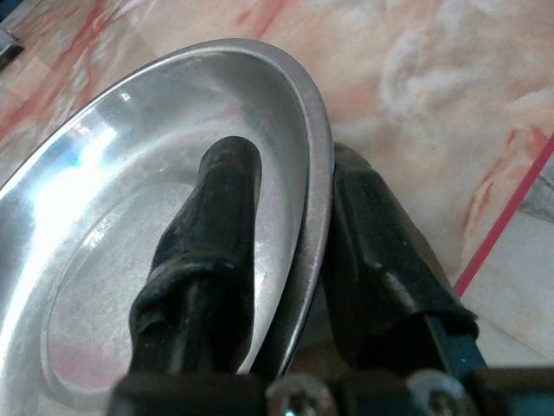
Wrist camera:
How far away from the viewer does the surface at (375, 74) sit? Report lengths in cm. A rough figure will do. 16 cm
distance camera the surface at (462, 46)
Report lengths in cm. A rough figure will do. 14 cm
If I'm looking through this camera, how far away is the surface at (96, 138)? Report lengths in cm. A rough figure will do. 19 cm
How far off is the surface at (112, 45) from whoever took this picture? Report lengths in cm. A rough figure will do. 36 cm
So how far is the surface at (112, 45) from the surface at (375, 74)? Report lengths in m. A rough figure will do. 0.31 m
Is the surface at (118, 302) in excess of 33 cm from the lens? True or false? False
